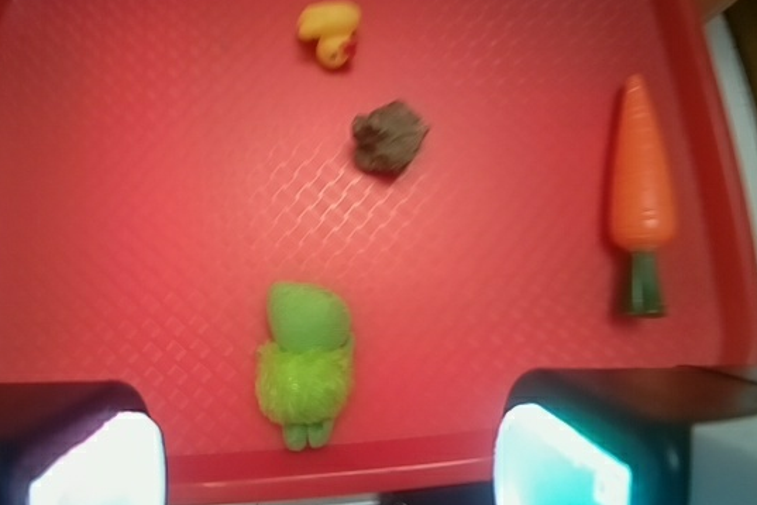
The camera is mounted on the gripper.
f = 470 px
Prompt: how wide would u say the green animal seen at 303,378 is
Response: 4.0 centimeters.

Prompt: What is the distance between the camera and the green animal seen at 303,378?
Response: 19.2 centimeters.

